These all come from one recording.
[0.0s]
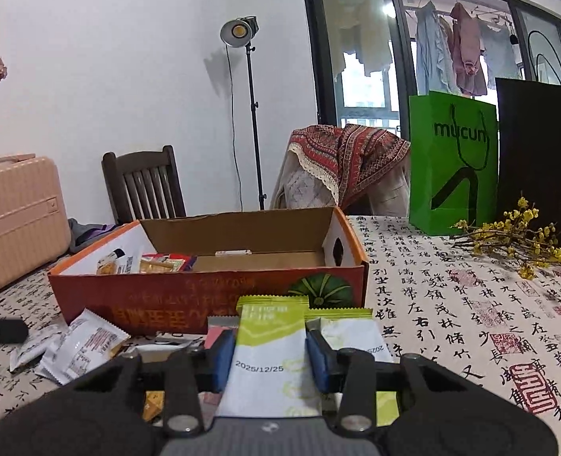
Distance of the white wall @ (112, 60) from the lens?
841 millimeters
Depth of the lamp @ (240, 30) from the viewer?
1431 millimeters
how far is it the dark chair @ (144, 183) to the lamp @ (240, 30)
1094 millimeters
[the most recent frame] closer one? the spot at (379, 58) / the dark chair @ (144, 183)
the dark chair @ (144, 183)
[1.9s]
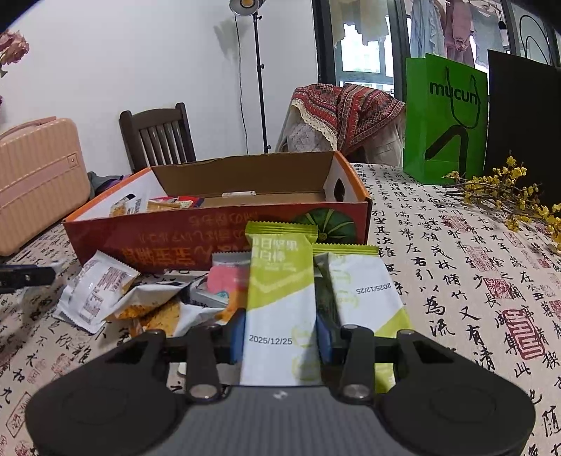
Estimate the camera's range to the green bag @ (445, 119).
378 millimeters
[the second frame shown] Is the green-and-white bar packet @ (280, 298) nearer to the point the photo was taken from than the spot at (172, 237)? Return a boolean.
true
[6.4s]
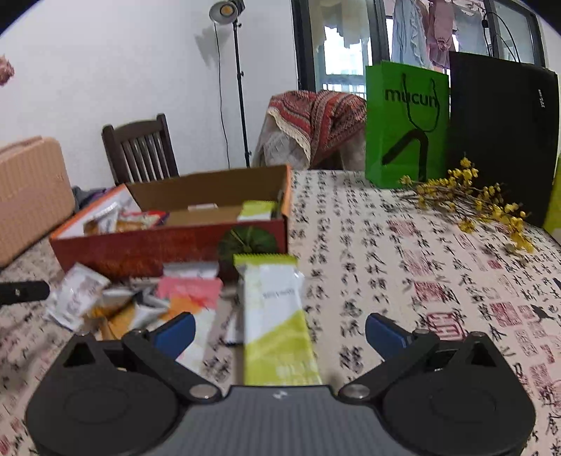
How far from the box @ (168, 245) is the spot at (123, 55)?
1119 millimeters
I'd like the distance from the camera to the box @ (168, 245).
246 millimeters
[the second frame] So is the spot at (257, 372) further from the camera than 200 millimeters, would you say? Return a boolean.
false
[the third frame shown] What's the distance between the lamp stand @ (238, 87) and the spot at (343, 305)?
1699 millimeters
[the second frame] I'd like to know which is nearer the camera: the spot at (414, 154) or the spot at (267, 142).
the spot at (414, 154)
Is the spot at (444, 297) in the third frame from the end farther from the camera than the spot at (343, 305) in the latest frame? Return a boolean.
true
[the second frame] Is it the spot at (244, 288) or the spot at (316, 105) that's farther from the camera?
the spot at (316, 105)
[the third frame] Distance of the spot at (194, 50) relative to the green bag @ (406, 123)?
1563 millimeters
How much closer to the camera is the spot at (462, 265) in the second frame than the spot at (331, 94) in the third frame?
753 millimeters
